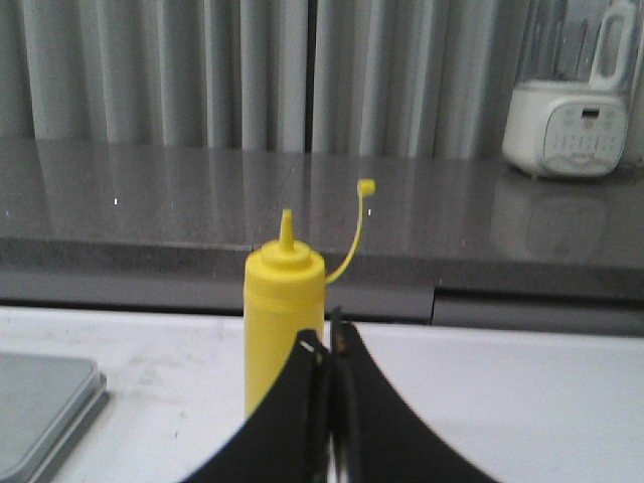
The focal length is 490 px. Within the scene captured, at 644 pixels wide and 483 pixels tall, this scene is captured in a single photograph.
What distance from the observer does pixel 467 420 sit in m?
0.458

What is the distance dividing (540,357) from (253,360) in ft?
1.167

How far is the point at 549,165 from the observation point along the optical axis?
92.2 centimetres

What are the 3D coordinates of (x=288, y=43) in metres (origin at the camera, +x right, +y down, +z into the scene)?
(-0.068, -0.412, 1.101)

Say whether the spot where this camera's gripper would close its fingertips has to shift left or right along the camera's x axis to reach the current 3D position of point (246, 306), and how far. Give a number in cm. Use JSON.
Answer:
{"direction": "left", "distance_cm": 5.7}

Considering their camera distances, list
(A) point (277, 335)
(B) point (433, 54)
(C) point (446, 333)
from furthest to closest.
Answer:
(B) point (433, 54)
(C) point (446, 333)
(A) point (277, 335)

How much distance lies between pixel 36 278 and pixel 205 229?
0.705ft

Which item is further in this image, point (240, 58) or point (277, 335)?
point (240, 58)

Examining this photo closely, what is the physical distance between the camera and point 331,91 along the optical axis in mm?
1134

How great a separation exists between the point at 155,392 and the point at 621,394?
18.14 inches

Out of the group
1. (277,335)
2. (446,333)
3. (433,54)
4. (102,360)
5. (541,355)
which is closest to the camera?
(277,335)

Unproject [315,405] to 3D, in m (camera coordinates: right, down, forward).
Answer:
(-0.001, 0.029, 0.081)

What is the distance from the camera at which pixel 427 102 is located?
1123 millimetres

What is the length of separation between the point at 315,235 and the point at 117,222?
0.265 m

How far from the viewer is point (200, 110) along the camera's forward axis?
1.191 meters

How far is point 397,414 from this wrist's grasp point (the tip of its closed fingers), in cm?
4.1

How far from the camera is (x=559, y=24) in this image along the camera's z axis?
954 millimetres

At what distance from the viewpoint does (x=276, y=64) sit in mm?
1143

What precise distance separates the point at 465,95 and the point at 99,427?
100.2 centimetres

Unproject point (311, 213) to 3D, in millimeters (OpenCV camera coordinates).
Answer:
(-11, -23, 723)

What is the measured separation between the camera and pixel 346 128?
3.869 feet

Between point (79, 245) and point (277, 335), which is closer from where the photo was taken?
point (277, 335)

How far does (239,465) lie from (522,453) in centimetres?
43.2

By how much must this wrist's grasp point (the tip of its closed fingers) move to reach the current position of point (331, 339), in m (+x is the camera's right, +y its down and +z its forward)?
(0.000, -0.009, -0.011)

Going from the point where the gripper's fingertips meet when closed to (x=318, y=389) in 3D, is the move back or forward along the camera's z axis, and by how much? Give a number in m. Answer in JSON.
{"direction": "back", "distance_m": 0.030}

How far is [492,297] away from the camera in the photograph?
0.608 m

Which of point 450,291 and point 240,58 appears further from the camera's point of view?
point 240,58
